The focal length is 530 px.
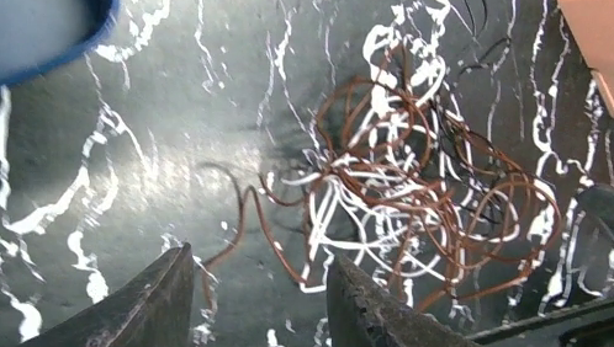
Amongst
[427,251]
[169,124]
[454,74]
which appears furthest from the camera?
[427,251]

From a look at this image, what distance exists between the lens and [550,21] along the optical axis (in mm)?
358

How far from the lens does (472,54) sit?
33.3 centimetres

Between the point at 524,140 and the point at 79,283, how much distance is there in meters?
0.29

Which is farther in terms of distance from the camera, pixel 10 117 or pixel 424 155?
pixel 424 155

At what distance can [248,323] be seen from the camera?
30.0 centimetres

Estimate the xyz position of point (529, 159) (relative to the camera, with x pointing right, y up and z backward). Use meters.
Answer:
(0.152, 0.009, -0.379)

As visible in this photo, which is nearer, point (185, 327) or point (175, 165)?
point (185, 327)

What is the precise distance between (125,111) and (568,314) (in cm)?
39.0

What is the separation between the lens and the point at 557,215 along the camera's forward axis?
1.342 feet

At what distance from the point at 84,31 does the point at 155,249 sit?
0.356ft

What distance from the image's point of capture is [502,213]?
0.38 m

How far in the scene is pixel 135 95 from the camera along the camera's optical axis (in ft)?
0.79

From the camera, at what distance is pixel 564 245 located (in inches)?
16.61

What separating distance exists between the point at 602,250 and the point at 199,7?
14.90 inches

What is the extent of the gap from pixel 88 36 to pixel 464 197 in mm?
250

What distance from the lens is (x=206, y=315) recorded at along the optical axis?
0.938ft

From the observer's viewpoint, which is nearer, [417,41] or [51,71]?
[51,71]

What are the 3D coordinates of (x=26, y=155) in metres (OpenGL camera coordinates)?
(-0.123, 0.008, -0.224)

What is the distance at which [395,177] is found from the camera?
12.80 inches

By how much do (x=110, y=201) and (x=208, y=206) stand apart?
50mm

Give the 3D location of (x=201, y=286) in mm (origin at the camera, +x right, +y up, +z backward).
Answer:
(-57, -60, -280)

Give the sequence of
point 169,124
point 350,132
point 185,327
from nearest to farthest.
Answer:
1. point 185,327
2. point 169,124
3. point 350,132
